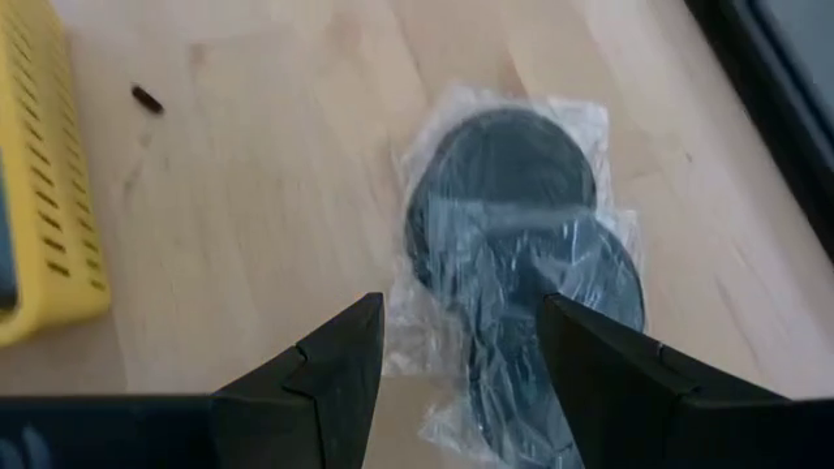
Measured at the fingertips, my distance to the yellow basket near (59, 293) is 11.4 centimeters.
